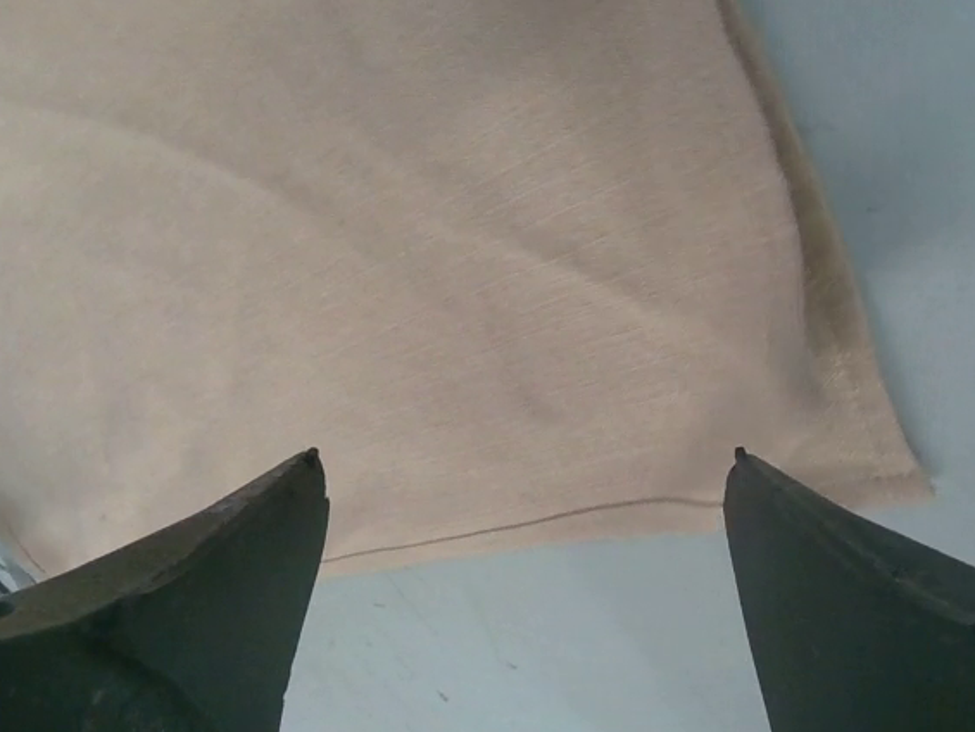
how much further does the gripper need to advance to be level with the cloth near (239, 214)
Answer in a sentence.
Along the tool axis, the cloth near (239, 214) sits beyond the tool tip by 10.1 cm.
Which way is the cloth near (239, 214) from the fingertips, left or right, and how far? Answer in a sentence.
Seen from the wrist camera, the cloth near (239, 214) is offset from the fingertips by 8.8 cm left.
